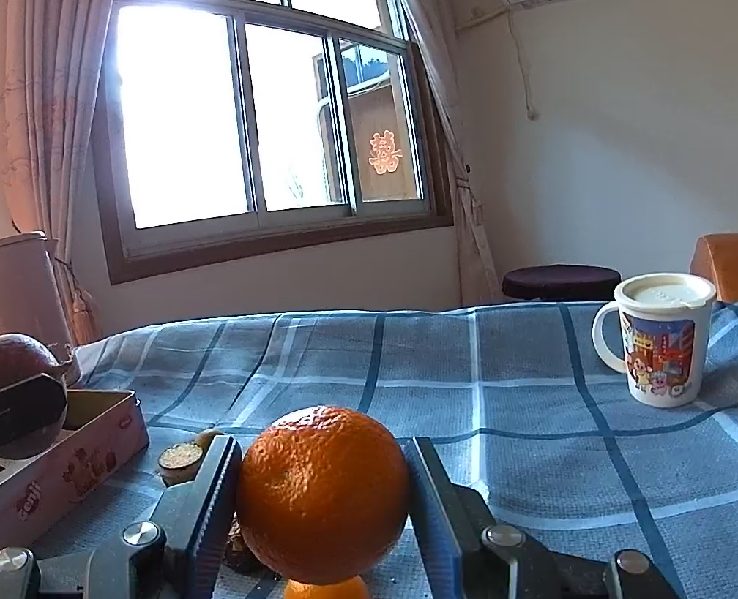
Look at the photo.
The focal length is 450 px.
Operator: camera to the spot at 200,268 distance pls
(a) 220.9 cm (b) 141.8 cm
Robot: (b) 141.8 cm
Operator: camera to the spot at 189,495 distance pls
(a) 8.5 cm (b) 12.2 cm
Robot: (a) 8.5 cm
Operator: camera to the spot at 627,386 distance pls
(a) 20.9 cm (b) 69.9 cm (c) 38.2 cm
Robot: (c) 38.2 cm
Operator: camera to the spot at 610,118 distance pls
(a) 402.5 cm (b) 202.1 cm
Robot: (b) 202.1 cm
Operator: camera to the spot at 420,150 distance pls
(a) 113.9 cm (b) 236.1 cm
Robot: (b) 236.1 cm
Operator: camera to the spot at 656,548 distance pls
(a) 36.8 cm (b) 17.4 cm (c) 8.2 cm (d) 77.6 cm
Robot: (b) 17.4 cm
